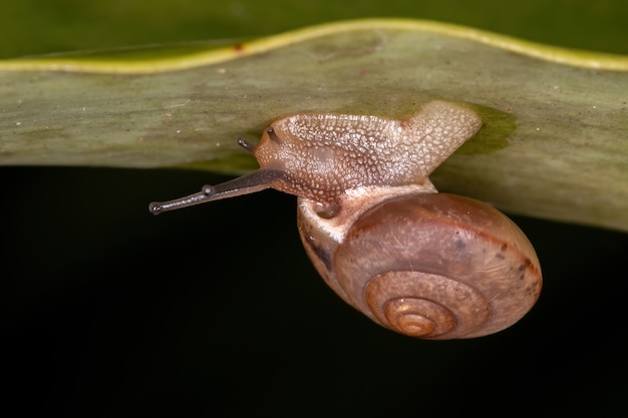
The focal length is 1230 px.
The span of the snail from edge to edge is 1.4 centimeters.
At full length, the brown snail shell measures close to 1.4 centimeters.
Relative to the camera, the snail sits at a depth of 7.2 centimeters.
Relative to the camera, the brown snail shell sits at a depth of 7.1 centimeters.
